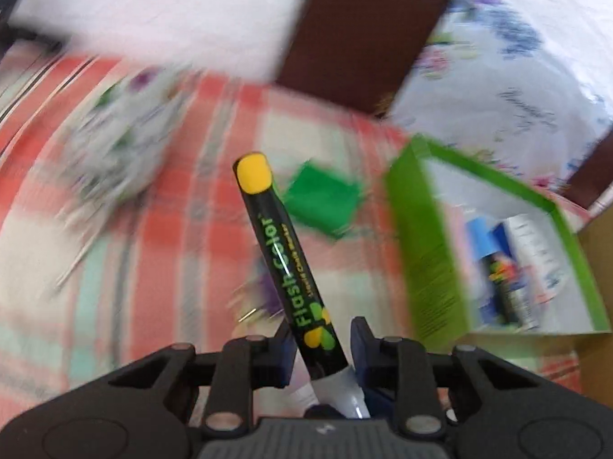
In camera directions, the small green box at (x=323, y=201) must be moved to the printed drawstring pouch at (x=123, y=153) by 5 in to the left, 1 in up and 3 in back.
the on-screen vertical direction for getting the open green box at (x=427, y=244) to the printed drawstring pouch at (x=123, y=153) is up
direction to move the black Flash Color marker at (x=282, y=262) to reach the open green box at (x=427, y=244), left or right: right
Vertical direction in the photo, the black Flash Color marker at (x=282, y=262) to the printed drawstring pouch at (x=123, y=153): up.
